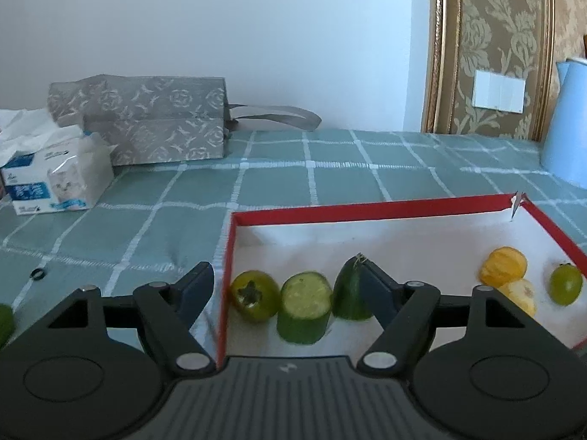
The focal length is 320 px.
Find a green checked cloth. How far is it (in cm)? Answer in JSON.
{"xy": [161, 220], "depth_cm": 32.0}
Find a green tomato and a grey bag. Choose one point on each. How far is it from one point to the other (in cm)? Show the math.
Green tomato: at (253, 291), depth ≈ 19.4 cm
Grey bag: at (156, 120), depth ≈ 42.6 cm
Offset across the image ≈ 23.6 cm
Depth offset = 42.6 − 19.4 = 23.2 cm
Total distance = √(offset across the image² + depth offset²) = √(23.6² + 23.2²) = 33.1 cm
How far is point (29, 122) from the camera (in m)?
0.282
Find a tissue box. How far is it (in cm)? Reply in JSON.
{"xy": [69, 174], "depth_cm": 30.5}
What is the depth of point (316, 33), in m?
0.660
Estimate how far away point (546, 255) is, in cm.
24.7
